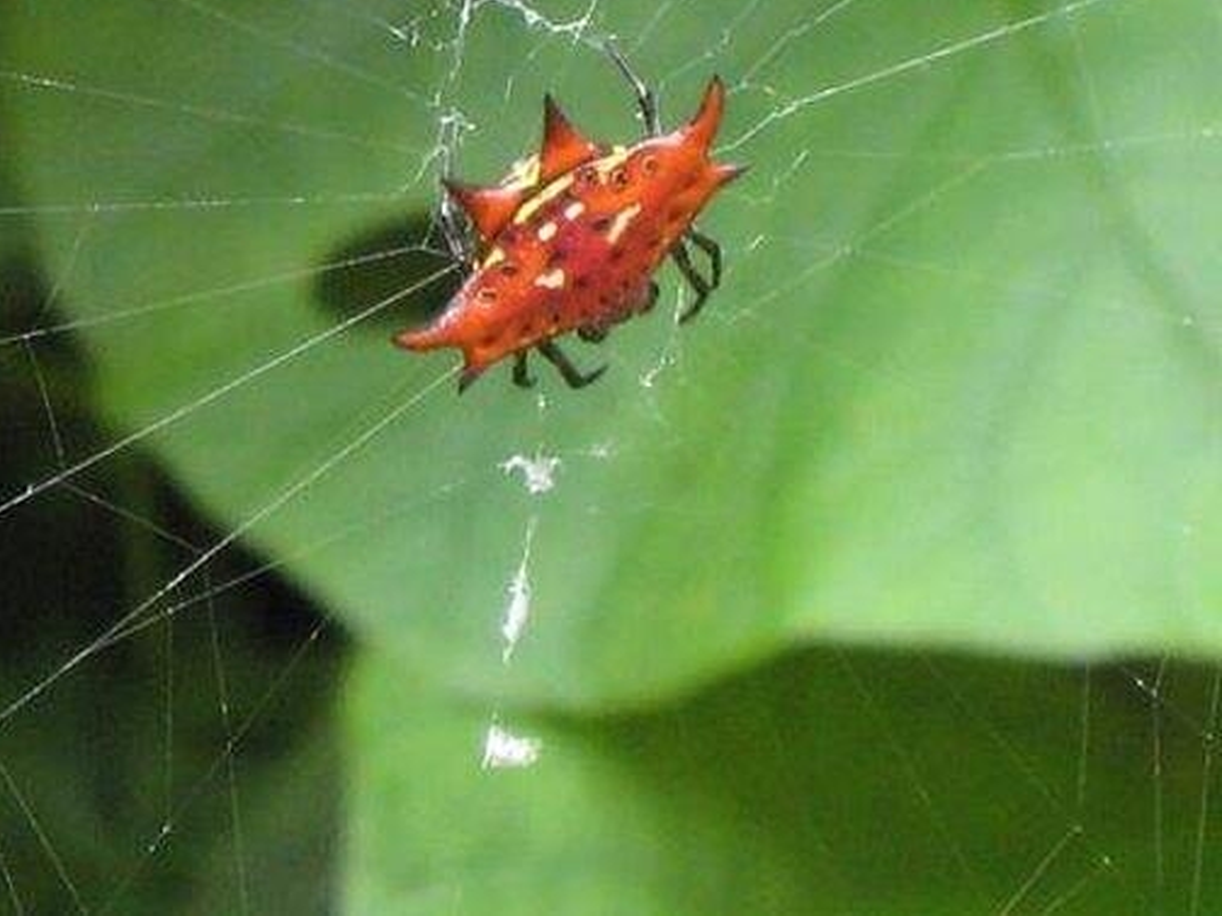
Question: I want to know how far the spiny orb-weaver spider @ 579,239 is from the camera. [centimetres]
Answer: From the lens, the spiny orb-weaver spider @ 579,239 is about 9.3 cm away.

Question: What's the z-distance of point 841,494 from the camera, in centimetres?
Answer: The picture puts point 841,494 at a depth of 9.2 cm.

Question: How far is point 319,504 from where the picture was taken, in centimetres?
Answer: From the lens, point 319,504 is about 9.6 cm away.

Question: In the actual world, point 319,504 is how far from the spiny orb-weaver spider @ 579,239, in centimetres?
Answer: Between point 319,504 and the spiny orb-weaver spider @ 579,239, the distance is 1.0 cm.

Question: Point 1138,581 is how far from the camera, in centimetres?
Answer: The camera sees point 1138,581 at a depth of 8.8 cm.

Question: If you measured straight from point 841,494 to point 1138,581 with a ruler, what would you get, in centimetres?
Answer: The straight-line distance between point 841,494 and point 1138,581 is 0.8 cm.

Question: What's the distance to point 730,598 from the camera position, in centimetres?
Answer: Along the camera's viewing axis, point 730,598 is 9.1 cm out.

